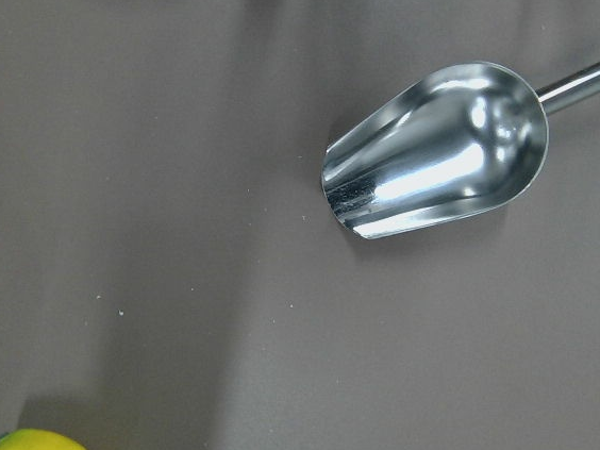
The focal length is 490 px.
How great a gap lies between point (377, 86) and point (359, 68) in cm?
1.8

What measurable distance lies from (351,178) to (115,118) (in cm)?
17.2

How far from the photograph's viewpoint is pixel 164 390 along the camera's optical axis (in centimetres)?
34.6

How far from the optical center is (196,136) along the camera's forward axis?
349mm

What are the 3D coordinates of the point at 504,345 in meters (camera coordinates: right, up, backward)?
(0.146, -0.086, -0.349)

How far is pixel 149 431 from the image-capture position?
0.346 m

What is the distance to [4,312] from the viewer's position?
34.6 cm

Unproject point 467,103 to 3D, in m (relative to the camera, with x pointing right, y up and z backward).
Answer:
(0.111, 0.081, -0.322)

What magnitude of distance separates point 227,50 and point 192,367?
225 millimetres

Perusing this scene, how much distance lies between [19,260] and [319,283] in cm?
20.9

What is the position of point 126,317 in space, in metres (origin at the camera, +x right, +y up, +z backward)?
(-0.121, -0.064, -0.347)

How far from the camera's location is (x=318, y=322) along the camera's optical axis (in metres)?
0.348

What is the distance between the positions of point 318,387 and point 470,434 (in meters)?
0.113

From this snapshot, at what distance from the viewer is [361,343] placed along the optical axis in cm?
34.8

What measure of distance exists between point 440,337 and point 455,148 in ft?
0.437

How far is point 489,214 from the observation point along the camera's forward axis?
350 mm

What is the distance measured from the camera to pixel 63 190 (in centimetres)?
34.8

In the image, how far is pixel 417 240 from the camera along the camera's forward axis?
350mm
